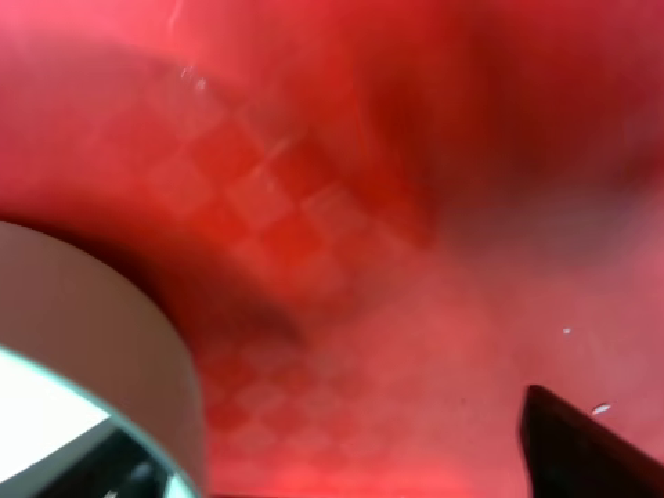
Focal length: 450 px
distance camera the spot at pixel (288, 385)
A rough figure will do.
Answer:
It's about 131 millimeters away.
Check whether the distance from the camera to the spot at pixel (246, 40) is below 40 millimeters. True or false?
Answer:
false
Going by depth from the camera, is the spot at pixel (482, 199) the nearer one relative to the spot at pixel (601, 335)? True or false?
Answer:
true
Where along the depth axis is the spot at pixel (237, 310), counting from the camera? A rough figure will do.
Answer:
I'd estimate 117 millimeters.
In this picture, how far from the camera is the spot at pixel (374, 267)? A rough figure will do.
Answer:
Close to 115 millimeters.
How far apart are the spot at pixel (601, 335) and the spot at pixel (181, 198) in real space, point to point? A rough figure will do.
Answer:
About 126 millimeters, straight-line.
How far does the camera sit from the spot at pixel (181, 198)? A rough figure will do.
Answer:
I'd estimate 103 millimeters.
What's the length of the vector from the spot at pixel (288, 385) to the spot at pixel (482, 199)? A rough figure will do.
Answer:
Close to 75 millimeters.
